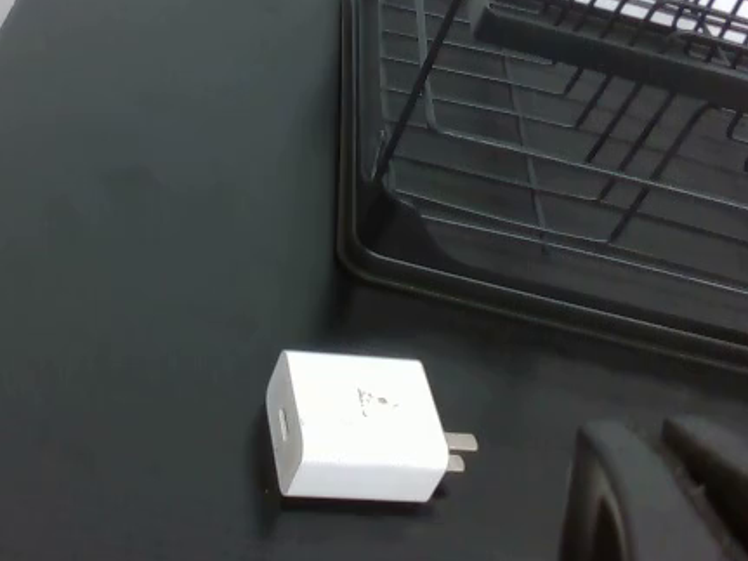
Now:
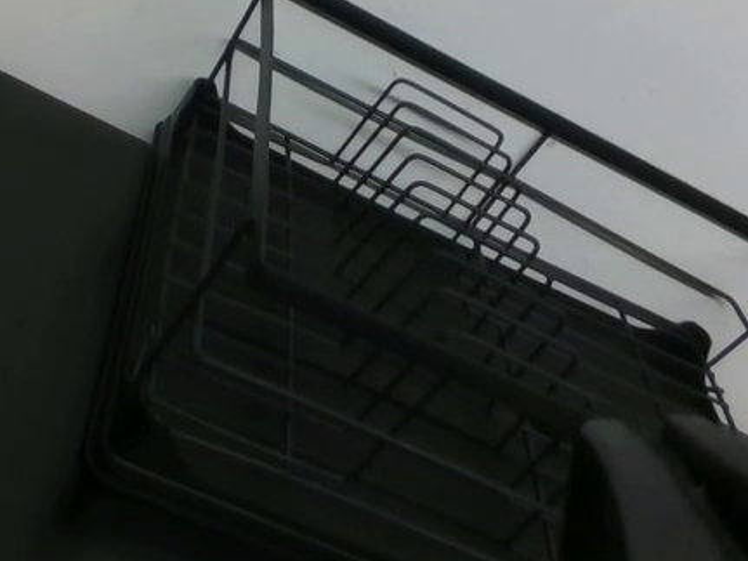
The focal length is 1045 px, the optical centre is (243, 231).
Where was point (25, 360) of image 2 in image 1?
[265, 184]
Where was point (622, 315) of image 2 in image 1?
out of view
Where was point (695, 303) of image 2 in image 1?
out of view
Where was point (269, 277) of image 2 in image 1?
[499, 22]
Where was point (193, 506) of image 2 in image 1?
[453, 289]
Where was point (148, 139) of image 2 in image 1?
out of view
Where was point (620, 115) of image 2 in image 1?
out of view
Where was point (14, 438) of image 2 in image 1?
[271, 249]
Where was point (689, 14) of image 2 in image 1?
out of view
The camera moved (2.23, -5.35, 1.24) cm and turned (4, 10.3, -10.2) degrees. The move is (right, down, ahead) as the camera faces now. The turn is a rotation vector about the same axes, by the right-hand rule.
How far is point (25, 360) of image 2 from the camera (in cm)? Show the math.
Match in image 1: (265, 184)
Lens distortion: small
With the camera's turn undone = (265, 184) rotated by (-4, -10.3, 10.2) degrees = (78, 245)
Parallax in y = 245 - 360 = -115 px
Pixels from centre = 245 - 231 = 14 px
Depth = (focal length * move down - pixels from centre * move ahead) / parallax = (1045 * (-5.35) - 14 * 1.24) / (-115) = (-5590.75 - 17.36) / (-115) = -5608.11 / (-115) = 48.8 cm
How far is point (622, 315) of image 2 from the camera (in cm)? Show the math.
Match in image 1: out of view, so can't triangulate
Estimated depth ~ 78.0 cm
